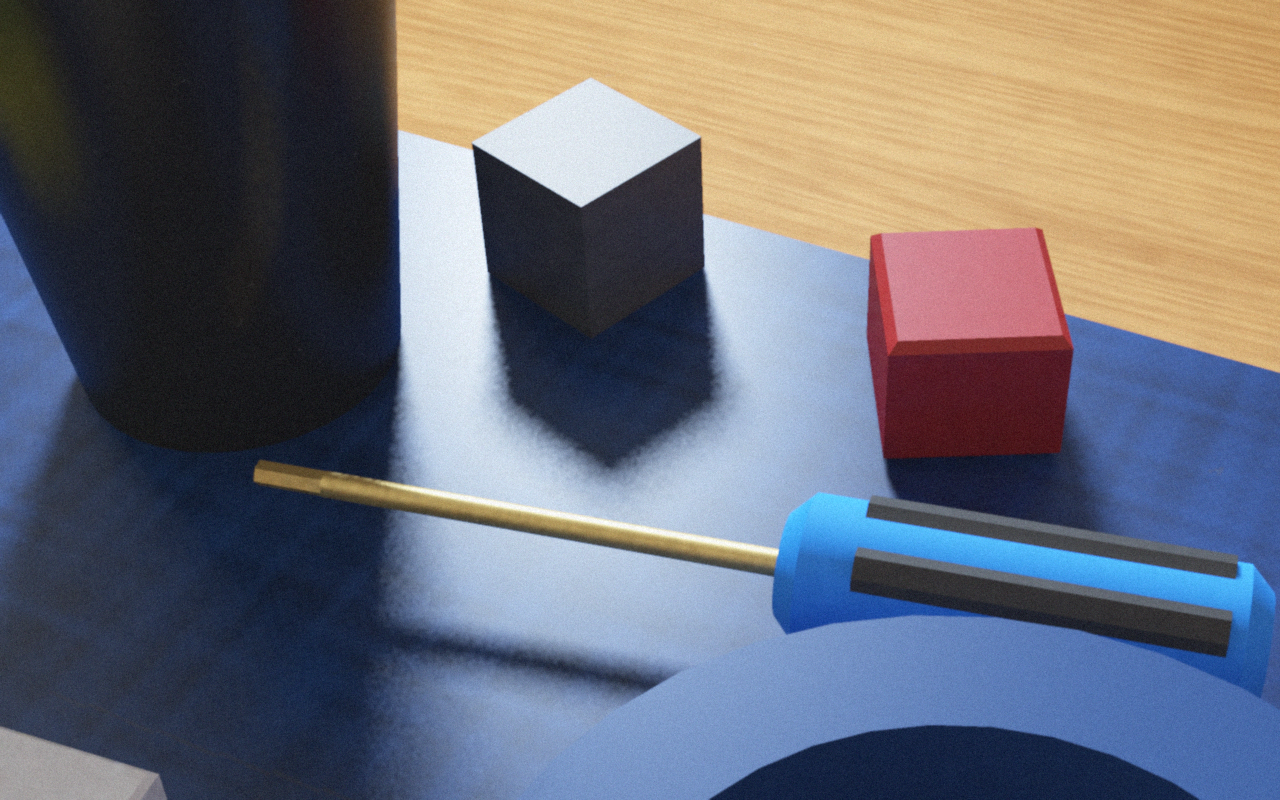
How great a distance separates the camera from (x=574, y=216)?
0.955ft

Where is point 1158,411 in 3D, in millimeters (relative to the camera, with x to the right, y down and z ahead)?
(76, 2, 286)

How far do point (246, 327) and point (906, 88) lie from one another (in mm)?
1308

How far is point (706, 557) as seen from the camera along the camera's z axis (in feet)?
0.829

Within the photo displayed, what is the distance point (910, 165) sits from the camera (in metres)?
1.453

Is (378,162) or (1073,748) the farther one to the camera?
(378,162)

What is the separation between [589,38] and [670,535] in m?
1.392

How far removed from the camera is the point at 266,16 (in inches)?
9.42

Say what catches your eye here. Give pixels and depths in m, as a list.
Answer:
- screwdriver (920, 568): 0.237 m

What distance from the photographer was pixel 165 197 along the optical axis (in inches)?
9.94

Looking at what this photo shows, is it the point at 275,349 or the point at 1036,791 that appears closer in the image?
the point at 1036,791

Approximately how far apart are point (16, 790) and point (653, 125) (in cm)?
14.7

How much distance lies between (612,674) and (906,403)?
0.057 metres

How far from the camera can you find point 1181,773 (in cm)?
20.8

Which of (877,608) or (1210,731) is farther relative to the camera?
(877,608)

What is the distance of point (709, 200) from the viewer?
1431mm

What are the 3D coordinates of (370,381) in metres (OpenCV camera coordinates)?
(-0.041, -0.003, 0.296)

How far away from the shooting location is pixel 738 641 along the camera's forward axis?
0.257 metres
